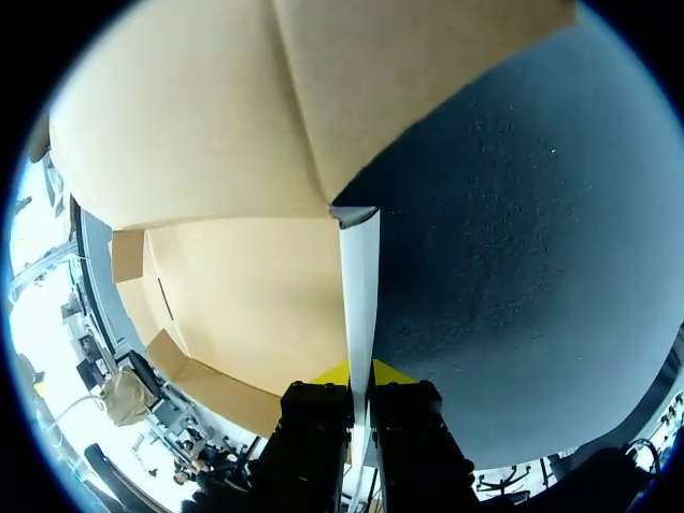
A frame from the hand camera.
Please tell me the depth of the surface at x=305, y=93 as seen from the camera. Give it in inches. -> About 3.2 inches
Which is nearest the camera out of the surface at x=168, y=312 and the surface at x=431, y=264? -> The surface at x=431, y=264
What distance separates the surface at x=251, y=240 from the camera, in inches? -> About 4.3 inches
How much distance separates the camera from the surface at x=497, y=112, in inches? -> About 2.7 inches
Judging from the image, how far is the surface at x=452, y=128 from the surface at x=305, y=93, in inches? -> About 2.6 inches
